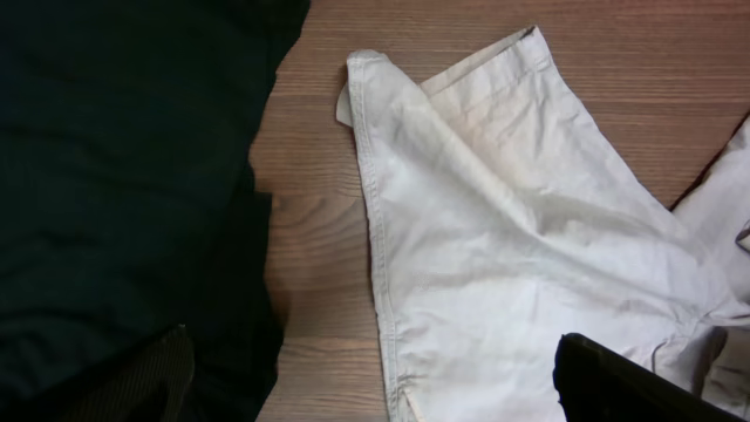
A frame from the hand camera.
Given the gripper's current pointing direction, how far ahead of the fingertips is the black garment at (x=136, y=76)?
approx. 24.6 cm
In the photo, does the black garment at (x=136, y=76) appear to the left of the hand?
yes
